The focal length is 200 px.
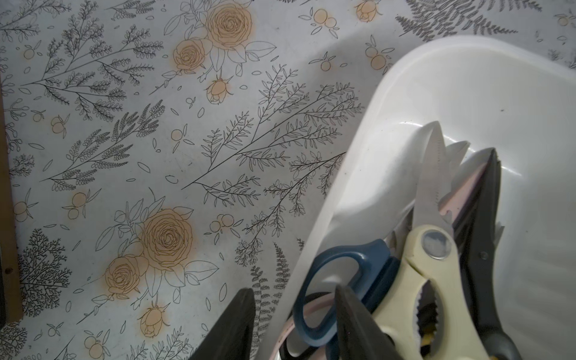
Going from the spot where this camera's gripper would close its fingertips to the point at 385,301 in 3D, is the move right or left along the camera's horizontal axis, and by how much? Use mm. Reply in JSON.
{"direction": "right", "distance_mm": 48}

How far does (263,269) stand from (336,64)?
0.510 feet

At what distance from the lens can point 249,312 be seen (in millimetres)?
89

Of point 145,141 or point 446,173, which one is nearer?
point 446,173

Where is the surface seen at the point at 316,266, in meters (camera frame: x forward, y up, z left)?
(0.122, -0.048, -0.015)

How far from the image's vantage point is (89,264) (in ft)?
0.501

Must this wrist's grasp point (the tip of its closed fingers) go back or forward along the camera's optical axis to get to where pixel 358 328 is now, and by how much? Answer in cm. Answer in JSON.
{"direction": "back", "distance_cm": 2.8}

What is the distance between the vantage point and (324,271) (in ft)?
0.427

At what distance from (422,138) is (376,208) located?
0.188ft

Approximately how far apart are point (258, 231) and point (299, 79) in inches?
4.48

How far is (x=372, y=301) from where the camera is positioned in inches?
4.41

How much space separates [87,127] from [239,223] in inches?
5.67

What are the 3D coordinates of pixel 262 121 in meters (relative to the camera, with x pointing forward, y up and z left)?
(0.157, 0.044, 0.023)

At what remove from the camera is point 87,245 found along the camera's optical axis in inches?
6.07

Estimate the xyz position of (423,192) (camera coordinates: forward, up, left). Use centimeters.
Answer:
(12.9, -0.7, -8.4)

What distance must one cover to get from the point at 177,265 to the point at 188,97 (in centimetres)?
12.2

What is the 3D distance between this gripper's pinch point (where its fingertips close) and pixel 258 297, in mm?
60

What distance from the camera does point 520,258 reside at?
0.133 m

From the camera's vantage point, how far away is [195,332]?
14.3 centimetres

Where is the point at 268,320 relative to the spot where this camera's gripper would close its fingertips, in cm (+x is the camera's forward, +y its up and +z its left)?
(4.6, -4.1, 1.6)

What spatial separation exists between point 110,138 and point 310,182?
0.162m

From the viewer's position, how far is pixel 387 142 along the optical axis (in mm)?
147

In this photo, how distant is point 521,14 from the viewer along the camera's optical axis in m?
0.156

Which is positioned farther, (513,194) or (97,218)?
(97,218)

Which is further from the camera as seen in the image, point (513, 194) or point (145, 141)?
point (145, 141)
